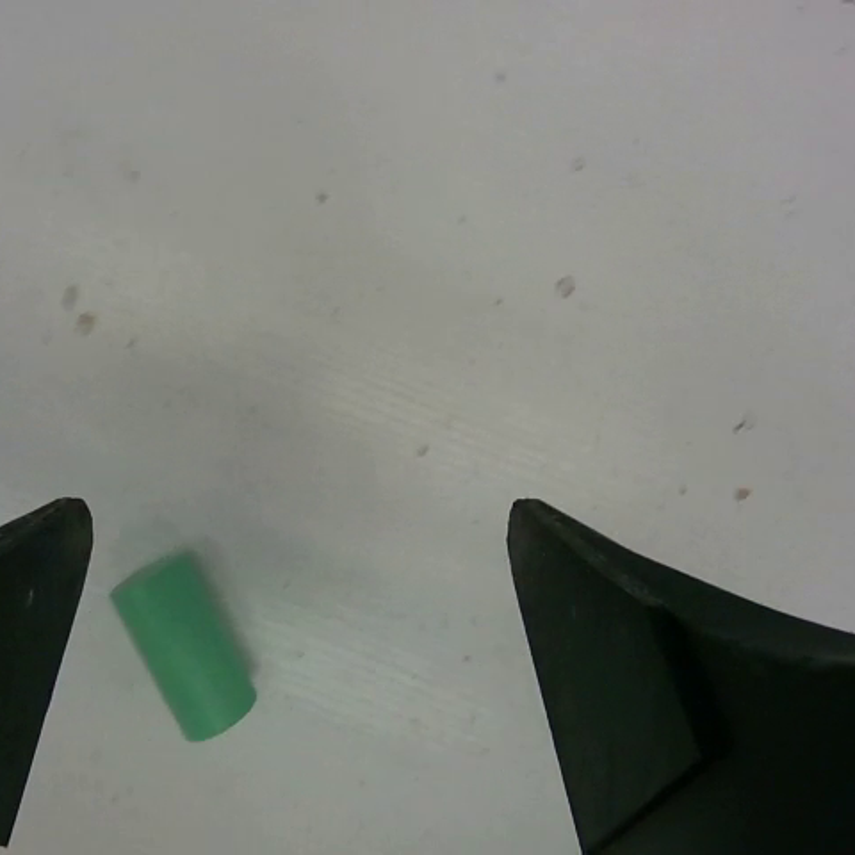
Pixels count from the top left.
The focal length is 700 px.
the smooth pale-green cylinder at pixel (173, 622) camera distance (millimetres): 249
the smooth pale-green cylinder at pixel (173, 622) grip opening (millimetres): 32
length estimate for the smooth pale-green cylinder at pixel (173, 622) (millimetres): 65
